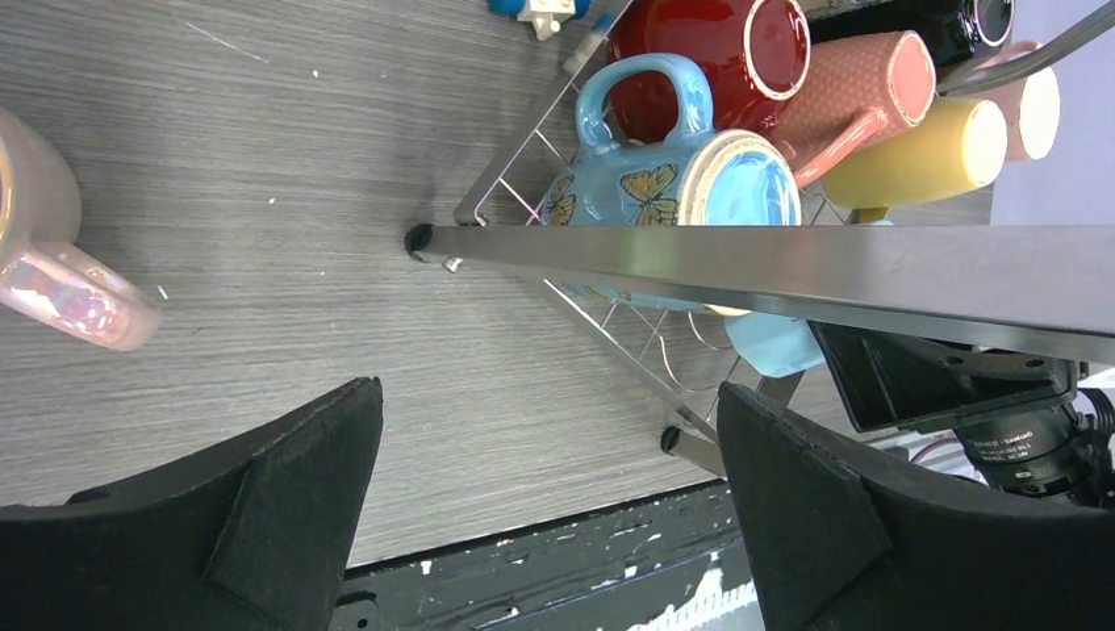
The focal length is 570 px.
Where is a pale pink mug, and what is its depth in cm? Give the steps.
Position in the image: (861, 101)
Opposite edges: (822, 44), (876, 143)
Span in pixels = sqrt((876 - 822)^2 + (143 - 44)^2) = 113 px
Actual span ≈ 7.1 cm
Depth = focal length * actual span / span in pixels = 570 * 7.1 / 113 = 35.8 cm
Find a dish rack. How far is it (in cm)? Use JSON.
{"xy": [644, 335], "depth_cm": 44.4}
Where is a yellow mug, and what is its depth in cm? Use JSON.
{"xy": [931, 164], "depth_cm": 39.0}
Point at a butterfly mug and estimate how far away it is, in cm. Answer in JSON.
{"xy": [706, 178], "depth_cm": 23.7}
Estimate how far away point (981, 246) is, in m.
0.095
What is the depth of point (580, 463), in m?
0.426
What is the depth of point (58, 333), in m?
0.262
